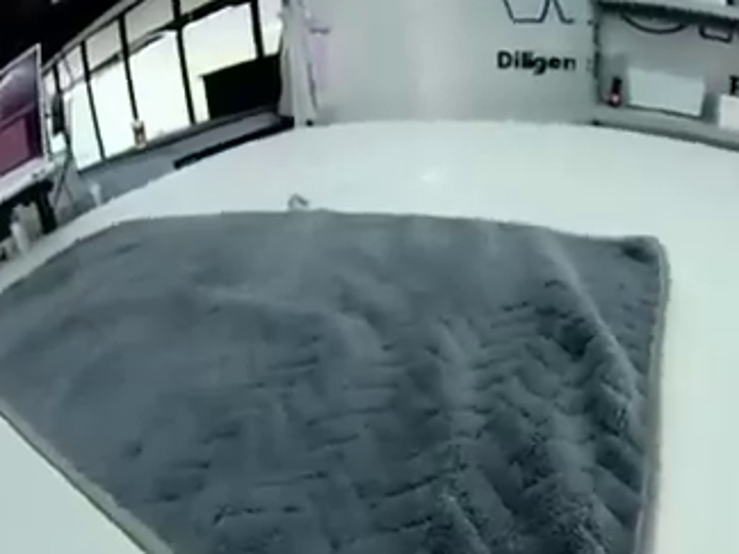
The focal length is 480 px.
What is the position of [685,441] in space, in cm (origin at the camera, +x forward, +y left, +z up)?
(15.6, -12.7, -6.1)

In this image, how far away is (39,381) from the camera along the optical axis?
0.909ft

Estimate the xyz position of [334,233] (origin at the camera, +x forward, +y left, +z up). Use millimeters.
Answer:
(405, 30, 37)

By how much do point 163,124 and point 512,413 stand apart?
5392 millimetres

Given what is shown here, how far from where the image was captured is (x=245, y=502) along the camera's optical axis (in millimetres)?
158

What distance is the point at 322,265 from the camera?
1.122 ft

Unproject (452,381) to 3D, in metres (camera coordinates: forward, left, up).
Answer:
(0.202, -0.036, -0.045)

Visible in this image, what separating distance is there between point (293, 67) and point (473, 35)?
1.030 m

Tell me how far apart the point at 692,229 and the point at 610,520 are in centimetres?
34.9

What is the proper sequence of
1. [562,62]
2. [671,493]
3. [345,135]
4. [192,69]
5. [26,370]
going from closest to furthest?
1. [671,493]
2. [26,370]
3. [345,135]
4. [562,62]
5. [192,69]

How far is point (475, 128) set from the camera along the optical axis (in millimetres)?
978

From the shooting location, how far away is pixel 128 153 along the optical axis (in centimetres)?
258.4

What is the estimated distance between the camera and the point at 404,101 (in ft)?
9.200

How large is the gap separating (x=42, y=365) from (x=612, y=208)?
510 mm

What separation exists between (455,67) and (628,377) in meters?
2.789

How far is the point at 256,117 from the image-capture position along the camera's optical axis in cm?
276.9

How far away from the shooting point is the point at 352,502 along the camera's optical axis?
152 mm

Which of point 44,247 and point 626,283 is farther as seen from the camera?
point 44,247

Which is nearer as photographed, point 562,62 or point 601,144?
point 601,144

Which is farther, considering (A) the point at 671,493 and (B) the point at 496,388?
(B) the point at 496,388

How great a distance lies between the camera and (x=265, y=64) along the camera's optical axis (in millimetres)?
3560

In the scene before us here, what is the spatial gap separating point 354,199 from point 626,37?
2.403 metres

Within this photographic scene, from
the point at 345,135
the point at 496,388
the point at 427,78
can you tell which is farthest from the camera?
the point at 427,78
